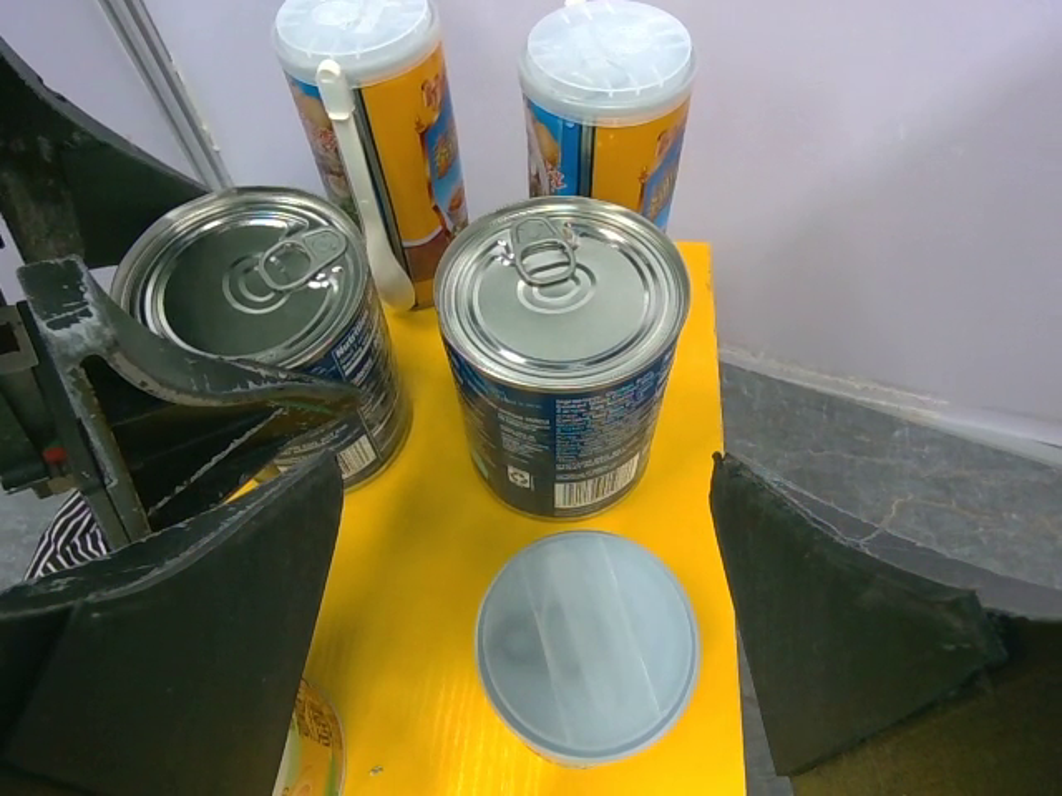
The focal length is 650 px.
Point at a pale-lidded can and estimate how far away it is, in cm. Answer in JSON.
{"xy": [253, 274], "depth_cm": 22.9}
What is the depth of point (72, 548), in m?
0.606
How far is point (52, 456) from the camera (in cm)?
17.6
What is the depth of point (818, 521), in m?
0.100
